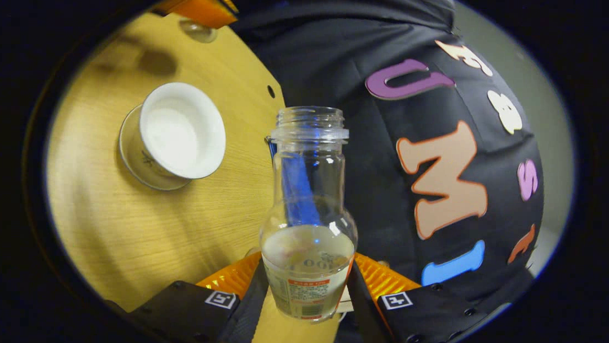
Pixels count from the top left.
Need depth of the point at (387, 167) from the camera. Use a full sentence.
From the lens, the point at (387, 167) is about 53.5 centimeters away.
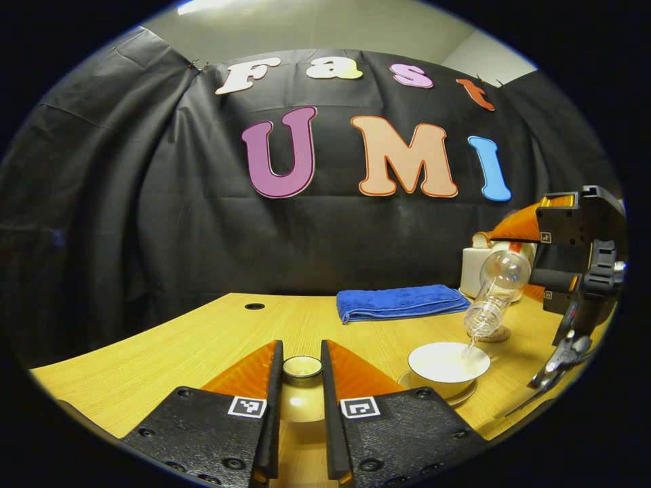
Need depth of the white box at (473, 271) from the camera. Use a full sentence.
From the lens, the white box at (473, 271) is about 53.2 centimeters away.
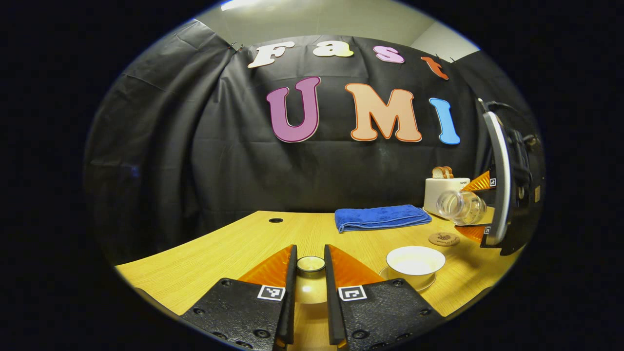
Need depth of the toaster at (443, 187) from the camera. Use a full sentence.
From the lens, the toaster at (443, 187) is about 40.8 centimeters away.
